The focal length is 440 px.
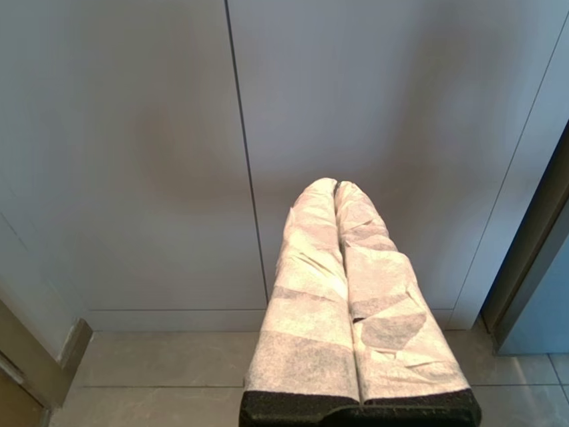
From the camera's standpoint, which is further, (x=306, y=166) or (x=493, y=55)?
(x=306, y=166)

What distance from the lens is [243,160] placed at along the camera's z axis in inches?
29.62

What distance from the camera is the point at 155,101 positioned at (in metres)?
0.671

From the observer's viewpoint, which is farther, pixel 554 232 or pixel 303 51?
pixel 554 232

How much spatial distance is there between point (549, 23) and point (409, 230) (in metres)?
0.419

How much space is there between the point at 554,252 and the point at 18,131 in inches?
37.36

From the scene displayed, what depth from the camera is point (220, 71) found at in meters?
0.637

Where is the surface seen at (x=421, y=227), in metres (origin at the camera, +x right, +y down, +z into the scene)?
(0.266, 0.026, 0.868)

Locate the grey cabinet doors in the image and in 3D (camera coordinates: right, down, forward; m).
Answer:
(135, 141), at (-0.247, -0.118, 0.723)

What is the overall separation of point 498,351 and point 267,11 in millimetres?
939

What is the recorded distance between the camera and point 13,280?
845mm

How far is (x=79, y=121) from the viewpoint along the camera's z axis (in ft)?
2.275

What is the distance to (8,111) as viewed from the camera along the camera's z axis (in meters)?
0.677

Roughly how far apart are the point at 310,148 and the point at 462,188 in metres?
0.293

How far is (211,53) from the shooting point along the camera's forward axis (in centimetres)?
61.9

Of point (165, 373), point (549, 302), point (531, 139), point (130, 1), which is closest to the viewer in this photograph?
point (130, 1)

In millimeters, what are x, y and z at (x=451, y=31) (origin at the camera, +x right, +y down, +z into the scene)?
(224, -247, 594)

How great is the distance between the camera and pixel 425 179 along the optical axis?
2.560 feet
